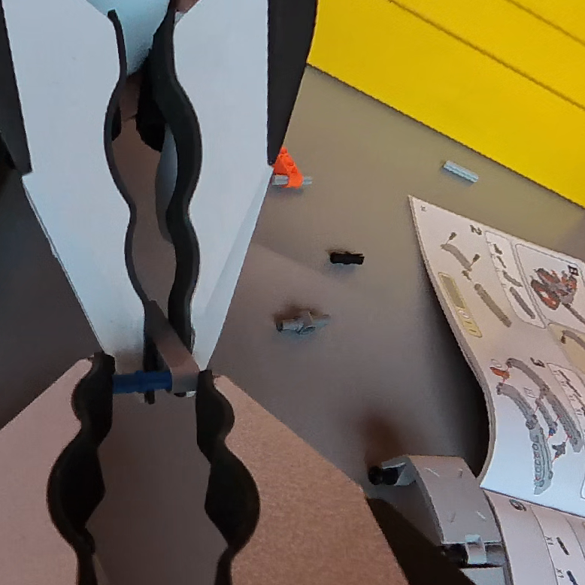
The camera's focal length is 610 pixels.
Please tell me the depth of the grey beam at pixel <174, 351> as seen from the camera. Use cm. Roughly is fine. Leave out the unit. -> 15
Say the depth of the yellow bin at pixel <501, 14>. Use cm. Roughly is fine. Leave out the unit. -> 39
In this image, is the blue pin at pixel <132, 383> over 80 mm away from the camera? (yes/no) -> Yes.
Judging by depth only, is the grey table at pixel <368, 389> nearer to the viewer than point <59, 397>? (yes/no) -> No.
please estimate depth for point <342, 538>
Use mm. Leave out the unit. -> 84
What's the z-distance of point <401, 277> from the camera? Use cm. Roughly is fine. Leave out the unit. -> 32
